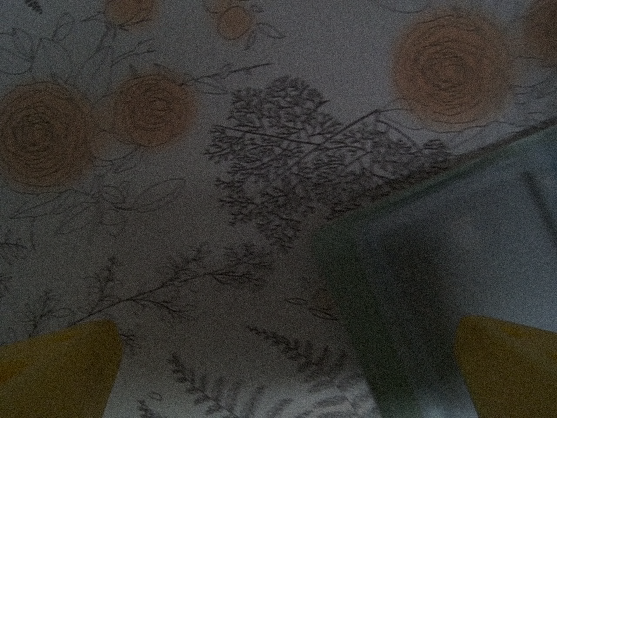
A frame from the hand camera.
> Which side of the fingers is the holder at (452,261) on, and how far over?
Right: 5.4cm.
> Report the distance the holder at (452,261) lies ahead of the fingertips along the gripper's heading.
Around 2.4cm.
